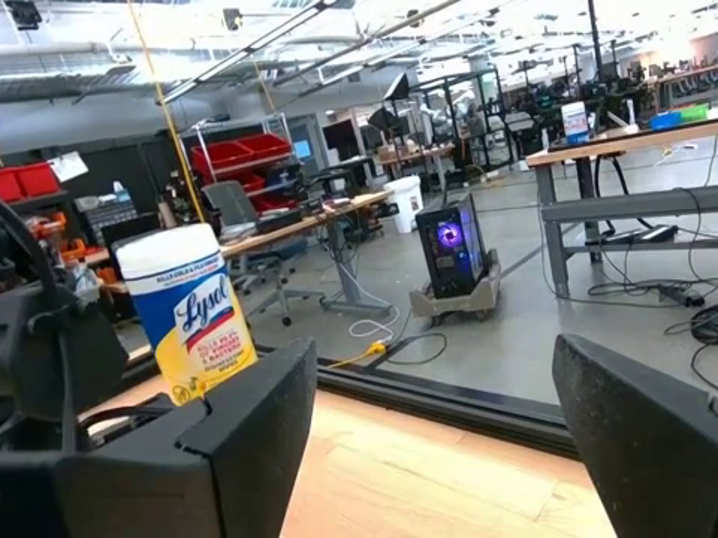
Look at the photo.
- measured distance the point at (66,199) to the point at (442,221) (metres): 1.69
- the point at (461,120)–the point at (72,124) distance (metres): 3.60
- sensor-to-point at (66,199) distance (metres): 2.10
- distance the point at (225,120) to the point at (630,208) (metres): 3.94
